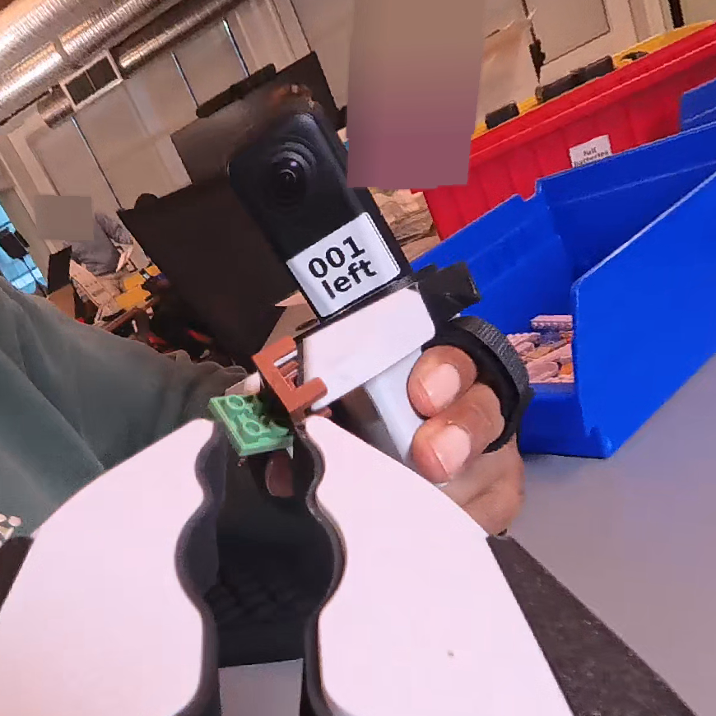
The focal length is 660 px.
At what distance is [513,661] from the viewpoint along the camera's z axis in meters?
0.07

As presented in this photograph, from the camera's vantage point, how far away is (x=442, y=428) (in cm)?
18.5

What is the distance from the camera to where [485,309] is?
23.35 inches

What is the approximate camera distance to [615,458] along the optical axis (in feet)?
1.23

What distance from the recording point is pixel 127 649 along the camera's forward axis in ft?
0.23

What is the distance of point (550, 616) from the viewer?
82 millimetres

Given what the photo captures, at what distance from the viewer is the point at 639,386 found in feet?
1.26

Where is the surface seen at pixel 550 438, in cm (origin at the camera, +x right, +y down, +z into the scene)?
(10.6, 5.1, 39.2)

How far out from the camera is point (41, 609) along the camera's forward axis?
0.07m

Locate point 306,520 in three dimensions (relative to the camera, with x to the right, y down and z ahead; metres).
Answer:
(-0.032, 0.101, 0.387)

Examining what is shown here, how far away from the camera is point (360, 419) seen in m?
0.23
